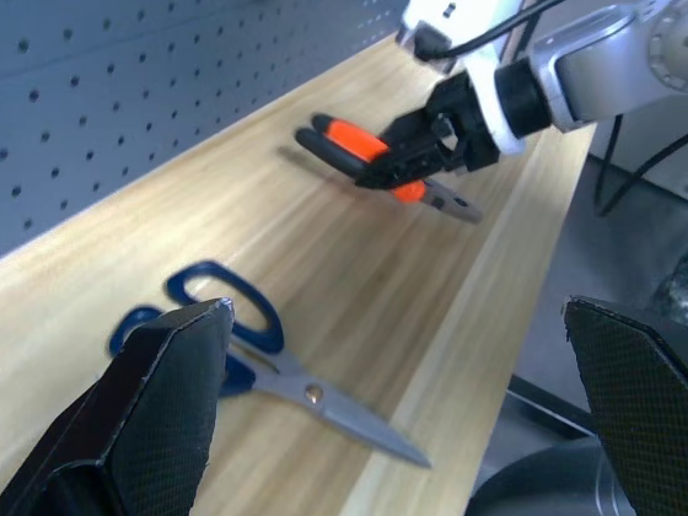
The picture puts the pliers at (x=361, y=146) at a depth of 38.1 cm.
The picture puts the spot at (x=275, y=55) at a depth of 43.6 cm.
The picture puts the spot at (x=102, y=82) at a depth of 28.4 cm.
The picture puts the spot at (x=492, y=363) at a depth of 31.8 cm.
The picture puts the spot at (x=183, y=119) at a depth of 36.9 cm.
